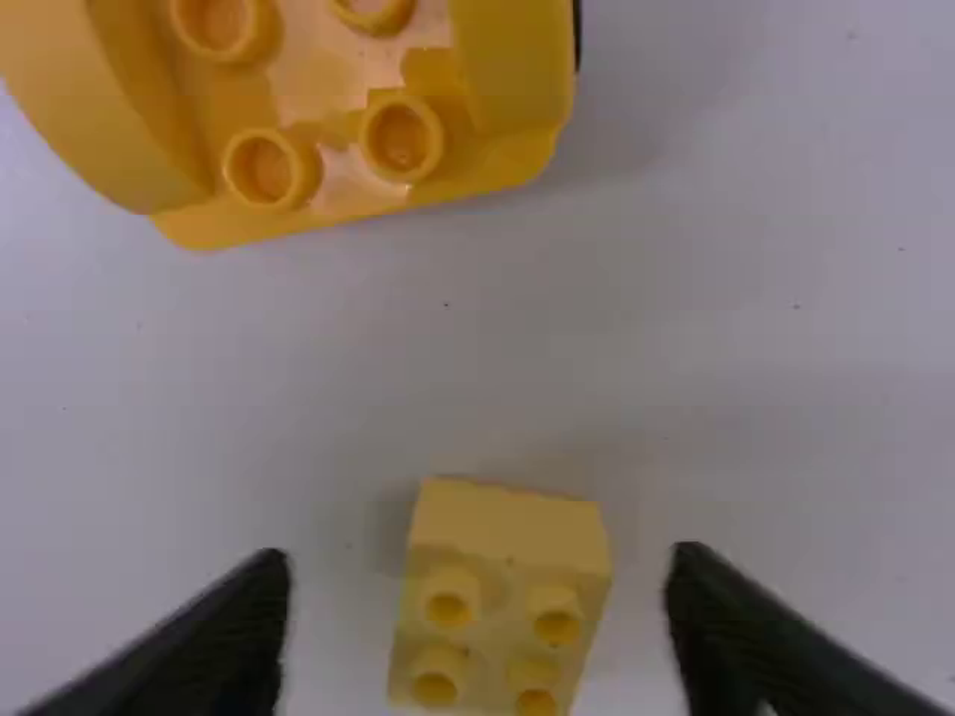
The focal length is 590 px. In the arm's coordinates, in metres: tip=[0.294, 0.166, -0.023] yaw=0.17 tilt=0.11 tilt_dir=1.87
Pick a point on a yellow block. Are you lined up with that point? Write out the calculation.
Yellow block: pixel (505, 524)
Where the gripper would land: (483, 579)
Offset right in the image ≈ 0.003 m
Offset up in the image ≈ 0.009 m
Image right, in the arm's axes = (cos(yaw), sin(yaw)) = (cos(0.17), sin(0.17)) = (0.986, 0.169)
Image up, in the arm's axes = (-sin(yaw), cos(yaw)) = (-0.169, 0.986)
Move = offset right × image right + offset up × image up = 0.003 × (0.986, 0.169) + 0.009 × (-0.169, 0.986) = (0.001, 0.009) m
Target = tip + move = (0.294, 0.166) + (0.001, 0.009) = (0.295, 0.175) m
Length of the move = √(0.001² + 0.009²) = 0.009 m
Lined up (within 0.02 m)? 0.009 < 0.02, so yes
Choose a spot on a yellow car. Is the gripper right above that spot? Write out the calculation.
Yellow car: pixel (351, 188)
Where the gripper would land: (483, 579)
Offset right in the image ≈ -0.015 m
Offset up in the image ≈ 0.061 m
Image right, in the arm's axes = (cos(yaw), sin(yaw)) = (cos(0.17), sin(0.17)) = (0.986, 0.169)
Image up, in the arm's axes = (-sin(yaw), cos(yaw)) = (-0.169, 0.986)
Move = offset right × image right + offset up × image up = -0.015 × (0.986, 0.169) + 0.061 × (-0.169, 0.986) = (-0.025, 0.058) m
Target = tip + move = (0.294, 0.166) + (-0.025, 0.058) = (0.269, 0.224) m
Length of the move = √((-0.025)² + 0.058²) = 0.063 m
Lined up (within 0.02 m)? 0.063 ≥ 0.02, so no
